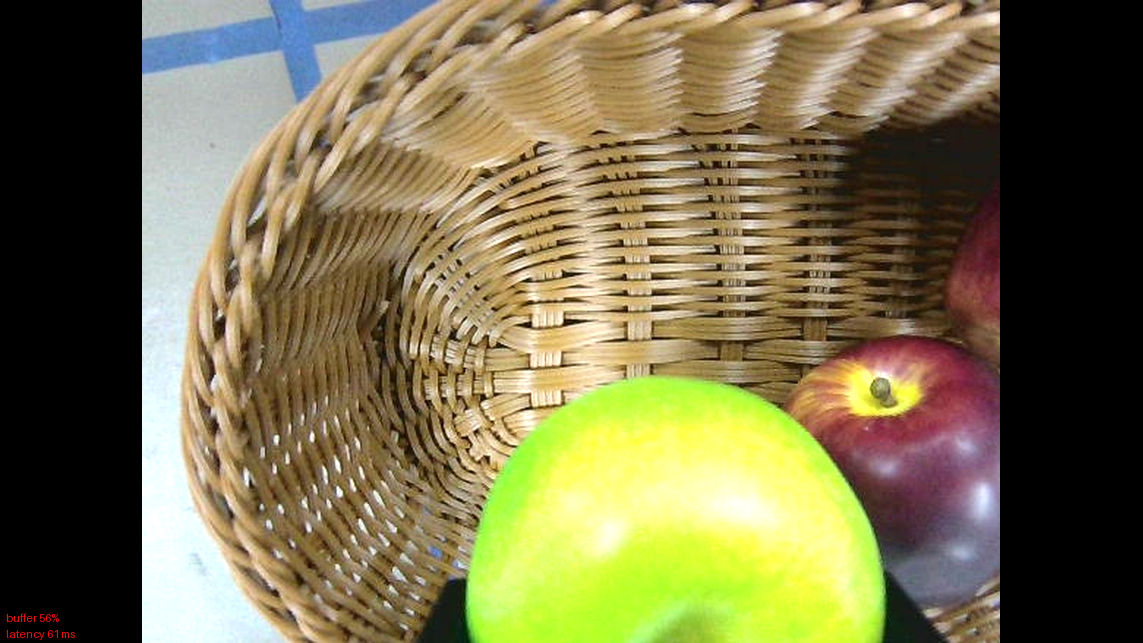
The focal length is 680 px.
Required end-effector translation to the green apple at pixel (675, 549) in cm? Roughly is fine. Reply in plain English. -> The TCP reaches the green apple at pixel (675, 549) after a tool-frame translation of 0 cm to the right, 2 cm up and 3 cm back.
